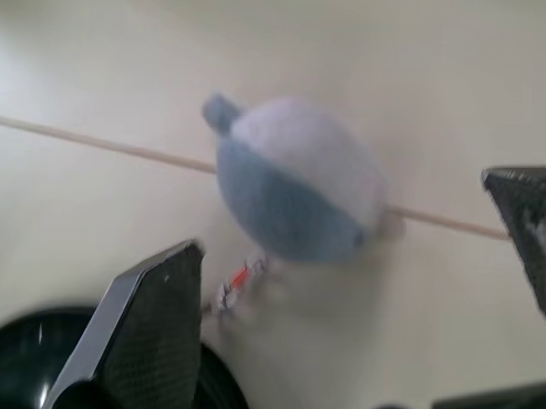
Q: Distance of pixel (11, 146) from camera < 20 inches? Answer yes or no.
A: Yes
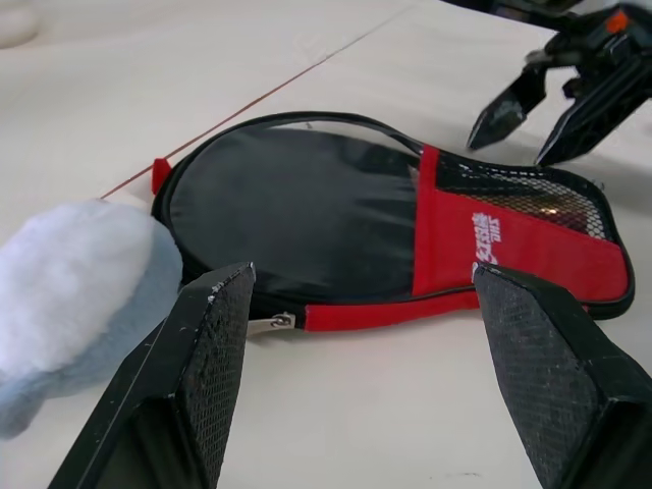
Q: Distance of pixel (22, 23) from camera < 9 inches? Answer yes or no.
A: No
